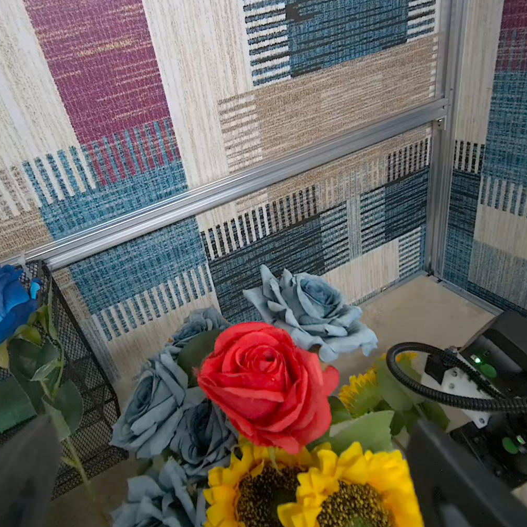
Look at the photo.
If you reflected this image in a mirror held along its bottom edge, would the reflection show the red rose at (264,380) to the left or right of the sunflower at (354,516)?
left

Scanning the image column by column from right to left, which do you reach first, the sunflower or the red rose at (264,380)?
the sunflower

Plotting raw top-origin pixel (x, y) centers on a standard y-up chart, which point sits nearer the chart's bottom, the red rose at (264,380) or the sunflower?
the red rose

